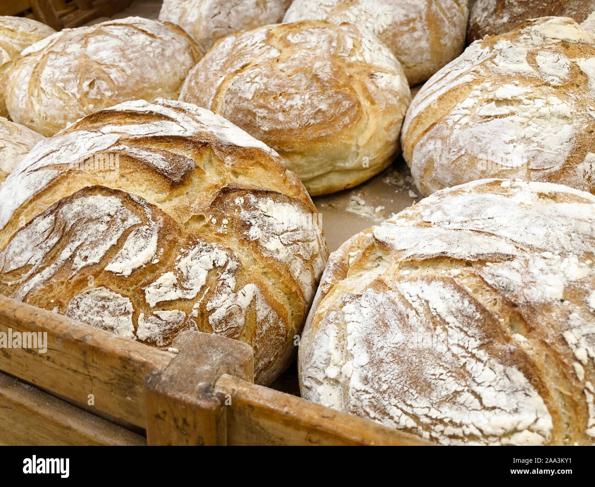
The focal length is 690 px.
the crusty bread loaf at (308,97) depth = 30.0 inches.
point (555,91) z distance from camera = 27.0 inches.
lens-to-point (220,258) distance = 22.1 inches.
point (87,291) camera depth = 21.3 inches.
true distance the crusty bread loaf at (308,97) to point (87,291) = 13.6 inches.
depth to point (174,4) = 43.2 inches.
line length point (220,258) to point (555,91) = 14.9 inches.
